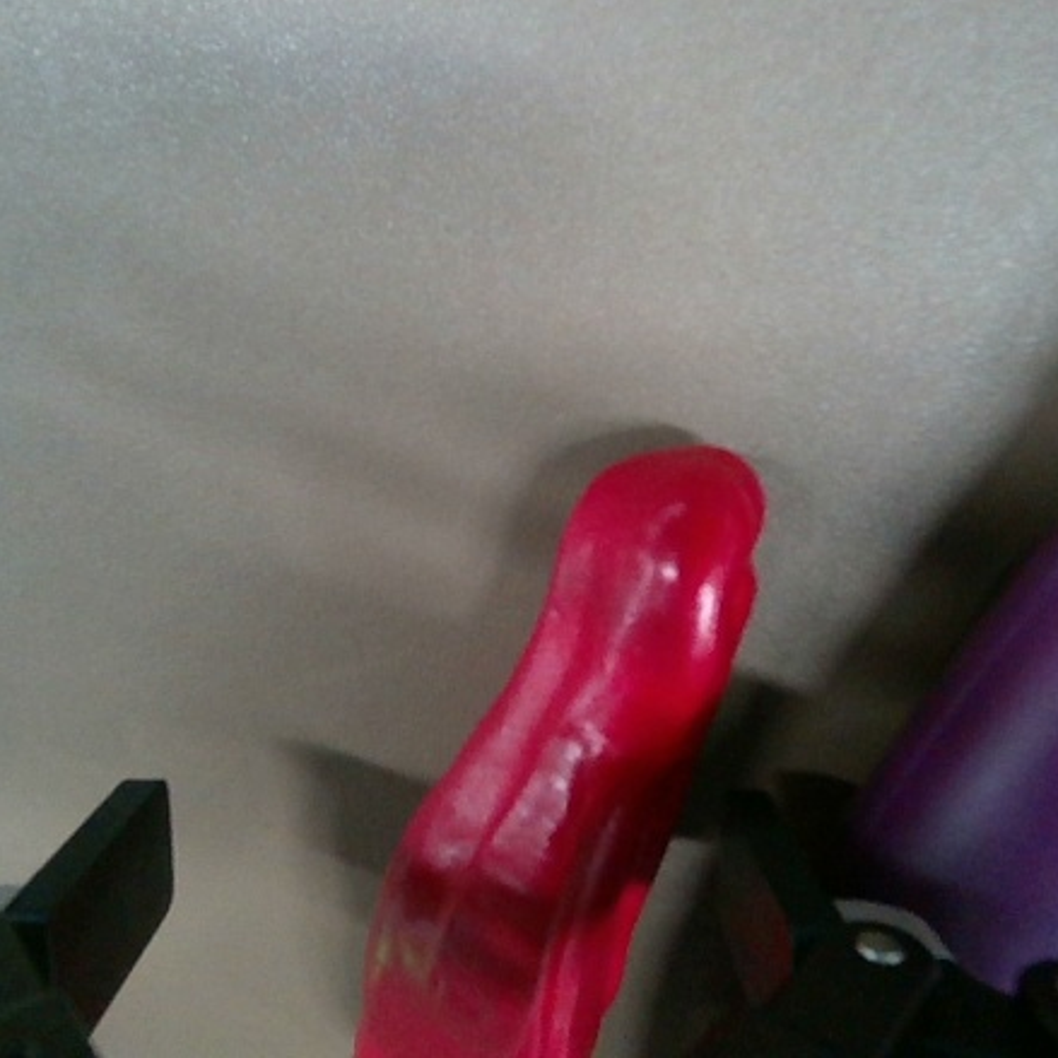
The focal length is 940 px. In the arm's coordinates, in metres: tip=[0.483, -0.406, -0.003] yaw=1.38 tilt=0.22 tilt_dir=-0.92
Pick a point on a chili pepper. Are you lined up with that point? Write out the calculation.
Chili pepper: pixel (572, 796)
Going straight down, the gripper lands at: (447, 843)
Gap right in the image ≈ 0.024 m
Gap up in the image ≈ 0.032 m
Image right, in the arm's axes = (cos(yaw), sin(yaw)) = (cos(1.38), sin(1.38)) = (0.190, 0.982)
Image up, in the arm's axes = (-sin(yaw), cos(yaw)) = (-0.982, 0.190)
Move = gap right × image right + gap up × image up = 0.024 × (0.190, 0.982) + 0.032 × (-0.982, 0.190) = (-0.027, 0.030) m
New position = tip + move = (0.483, -0.406) + (-0.027, 0.030) = (0.456, -0.376) m
Length of the move = √((-0.027)² + 0.030²) = 0.040 m
Lined up (within 0.02 m)? 0.040 ≥ 0.02, so no
